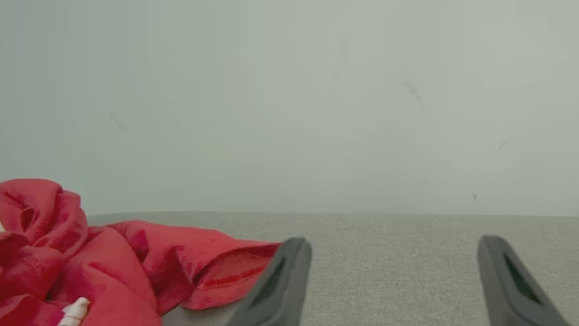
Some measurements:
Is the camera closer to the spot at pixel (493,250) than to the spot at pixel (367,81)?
Yes
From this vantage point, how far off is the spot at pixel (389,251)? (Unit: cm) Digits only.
34.1
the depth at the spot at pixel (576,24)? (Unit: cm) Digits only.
56.7
